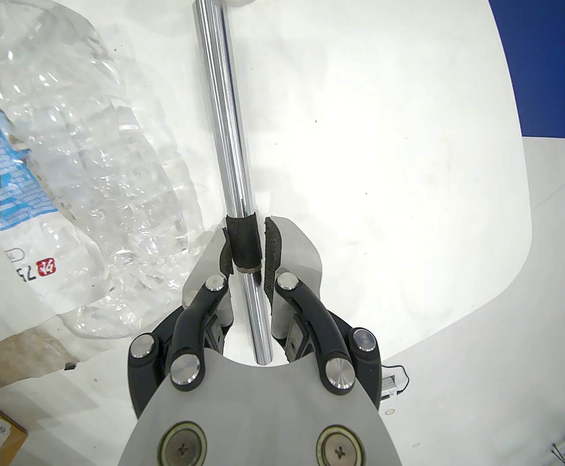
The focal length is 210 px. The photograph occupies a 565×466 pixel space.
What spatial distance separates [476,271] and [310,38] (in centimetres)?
21.7

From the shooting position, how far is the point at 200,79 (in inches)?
4.32

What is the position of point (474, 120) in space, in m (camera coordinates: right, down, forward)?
(0.134, -0.072, 0.128)

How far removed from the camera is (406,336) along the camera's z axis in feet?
0.621

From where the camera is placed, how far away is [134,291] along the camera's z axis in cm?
10.6

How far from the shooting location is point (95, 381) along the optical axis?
182 millimetres

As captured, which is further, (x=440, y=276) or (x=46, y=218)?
(x=440, y=276)

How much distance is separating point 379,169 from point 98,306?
17.3 cm

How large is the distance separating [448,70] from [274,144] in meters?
0.117

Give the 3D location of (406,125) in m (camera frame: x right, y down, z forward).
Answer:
(0.083, -0.065, 0.126)

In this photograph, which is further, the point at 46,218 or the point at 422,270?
the point at 422,270

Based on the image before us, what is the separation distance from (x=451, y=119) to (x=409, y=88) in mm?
37

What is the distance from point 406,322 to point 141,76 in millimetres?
261

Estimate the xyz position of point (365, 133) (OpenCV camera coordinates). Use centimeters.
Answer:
(5.6, -5.8, 12.6)

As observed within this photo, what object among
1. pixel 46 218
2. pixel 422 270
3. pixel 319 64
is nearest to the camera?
pixel 46 218

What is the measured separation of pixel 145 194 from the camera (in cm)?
9.6

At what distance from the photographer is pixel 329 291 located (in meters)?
0.164

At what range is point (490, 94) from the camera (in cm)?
12.3

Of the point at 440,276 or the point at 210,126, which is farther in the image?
the point at 440,276

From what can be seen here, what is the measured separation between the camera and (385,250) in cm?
15.5

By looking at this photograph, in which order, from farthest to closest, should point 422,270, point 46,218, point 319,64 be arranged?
point 422,270 → point 319,64 → point 46,218

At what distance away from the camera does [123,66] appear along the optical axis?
10.4 cm

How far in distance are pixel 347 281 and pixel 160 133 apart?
15.9 centimetres
